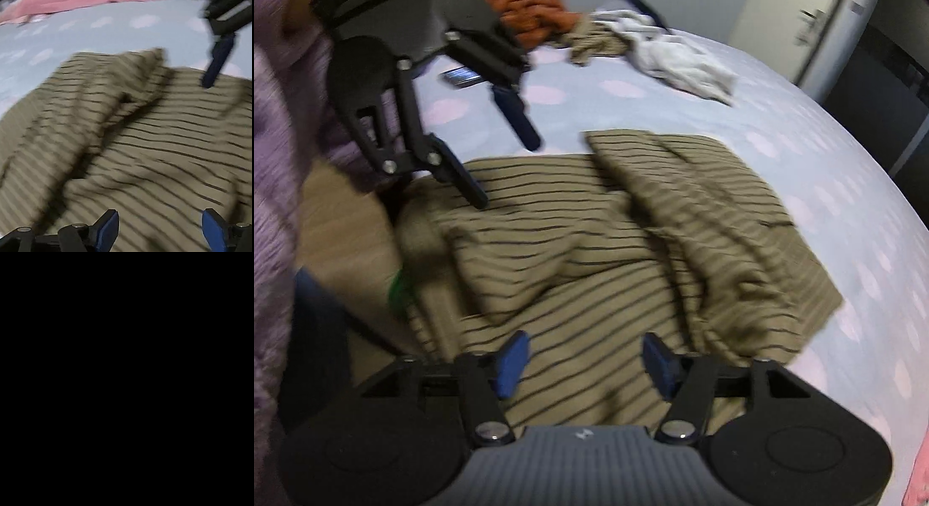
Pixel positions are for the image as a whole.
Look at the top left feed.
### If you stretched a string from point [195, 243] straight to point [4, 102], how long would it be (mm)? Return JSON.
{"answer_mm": 471}

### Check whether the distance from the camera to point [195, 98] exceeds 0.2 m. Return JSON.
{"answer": true}

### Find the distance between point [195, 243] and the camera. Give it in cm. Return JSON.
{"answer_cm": 17.5}

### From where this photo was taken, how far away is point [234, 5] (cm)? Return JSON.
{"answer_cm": 18.5}

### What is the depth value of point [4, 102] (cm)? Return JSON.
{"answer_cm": 49.3}

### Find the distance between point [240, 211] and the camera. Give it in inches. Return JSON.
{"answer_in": 7.4}

